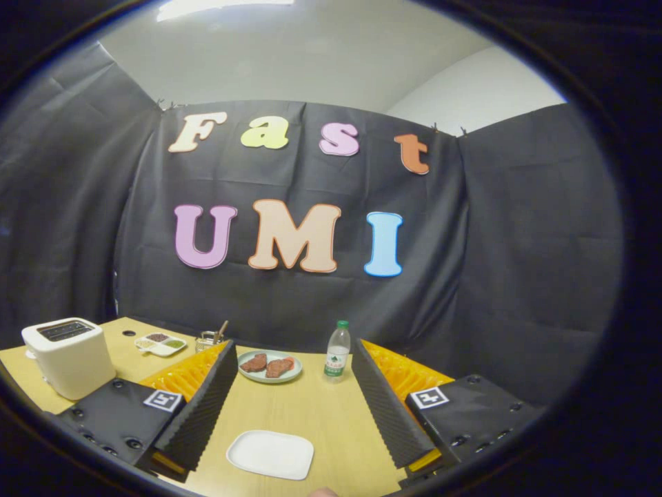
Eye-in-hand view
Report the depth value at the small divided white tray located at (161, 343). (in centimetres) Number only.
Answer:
53.5
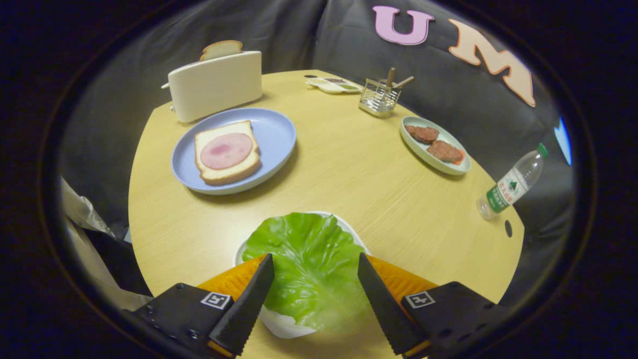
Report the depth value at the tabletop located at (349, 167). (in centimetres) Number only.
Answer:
29.3
